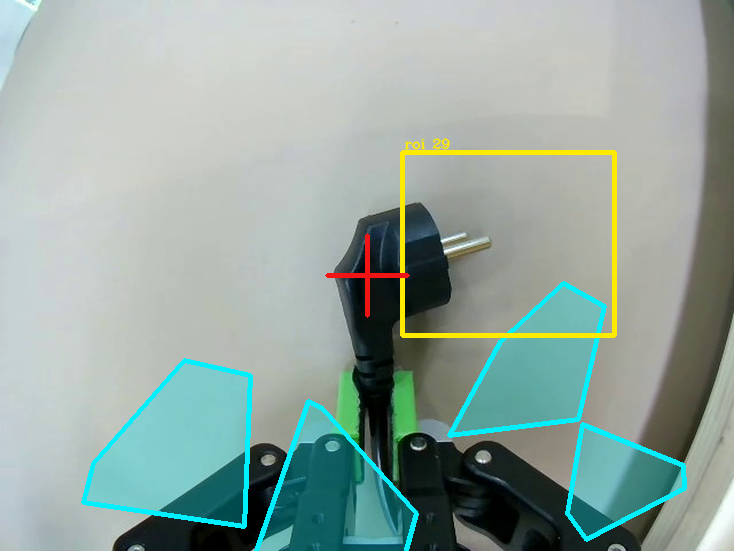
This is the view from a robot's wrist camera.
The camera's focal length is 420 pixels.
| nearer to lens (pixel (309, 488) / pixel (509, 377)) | Pixel (309, 488) |
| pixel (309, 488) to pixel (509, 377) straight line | 10.1cm |
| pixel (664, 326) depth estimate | 15.1cm |
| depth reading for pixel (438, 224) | 15.8cm |
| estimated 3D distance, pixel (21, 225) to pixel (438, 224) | 22.1cm |
